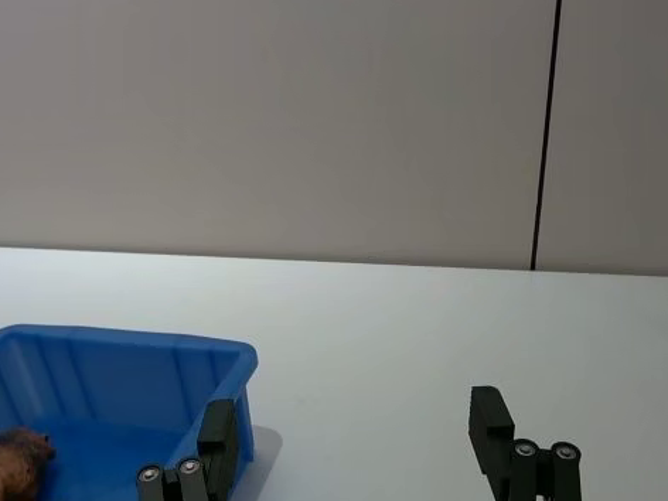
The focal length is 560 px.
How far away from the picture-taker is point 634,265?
52.7cm

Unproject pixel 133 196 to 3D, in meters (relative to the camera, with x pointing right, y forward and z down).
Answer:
(-0.217, 0.606, -0.059)

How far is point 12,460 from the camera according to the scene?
301 millimetres

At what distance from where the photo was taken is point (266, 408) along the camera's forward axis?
37.7 centimetres

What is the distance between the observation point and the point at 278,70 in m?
0.52

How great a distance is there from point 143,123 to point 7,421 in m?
0.32

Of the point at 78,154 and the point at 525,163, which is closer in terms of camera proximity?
the point at 525,163

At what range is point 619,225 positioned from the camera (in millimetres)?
513

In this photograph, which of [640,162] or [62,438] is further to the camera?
[640,162]

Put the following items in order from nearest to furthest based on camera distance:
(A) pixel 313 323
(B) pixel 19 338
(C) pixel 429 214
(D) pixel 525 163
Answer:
(B) pixel 19 338 → (A) pixel 313 323 → (D) pixel 525 163 → (C) pixel 429 214

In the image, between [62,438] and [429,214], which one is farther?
[429,214]

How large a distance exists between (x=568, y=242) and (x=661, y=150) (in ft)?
0.36

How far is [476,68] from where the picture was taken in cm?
48.3

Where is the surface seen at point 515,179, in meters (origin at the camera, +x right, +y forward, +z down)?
(0.168, 0.514, -0.066)

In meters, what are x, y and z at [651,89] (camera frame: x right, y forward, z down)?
(0.262, 0.459, -0.133)

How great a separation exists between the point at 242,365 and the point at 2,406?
168 millimetres

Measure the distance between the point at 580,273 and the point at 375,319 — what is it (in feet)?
0.68

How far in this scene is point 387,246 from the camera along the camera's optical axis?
571 millimetres

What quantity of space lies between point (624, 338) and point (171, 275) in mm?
418

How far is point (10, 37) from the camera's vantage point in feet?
1.82

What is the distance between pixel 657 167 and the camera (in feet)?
1.59

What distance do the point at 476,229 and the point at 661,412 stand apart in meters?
0.24

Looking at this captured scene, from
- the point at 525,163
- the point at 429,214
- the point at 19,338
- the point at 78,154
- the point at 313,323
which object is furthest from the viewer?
the point at 78,154
